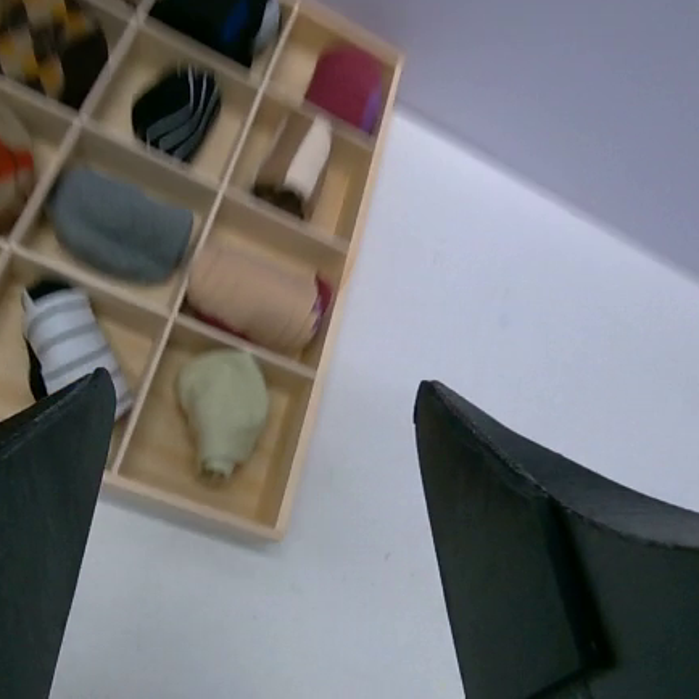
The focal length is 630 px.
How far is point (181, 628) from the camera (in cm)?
40.1
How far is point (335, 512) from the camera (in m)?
0.468
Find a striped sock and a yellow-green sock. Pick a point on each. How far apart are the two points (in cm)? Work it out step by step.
Striped sock: pixel (71, 348), depth ≈ 38.4 cm
Yellow-green sock: pixel (223, 403), depth ≈ 41.4 cm
Offset across the image ≈ 9.7 cm
Depth offset = 41.4 - 38.4 = 3.0 cm
Straight-line distance = √(offset across the image² + depth offset²) = √(9.7² + 3.0²) = 10.2 cm
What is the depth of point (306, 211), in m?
0.494
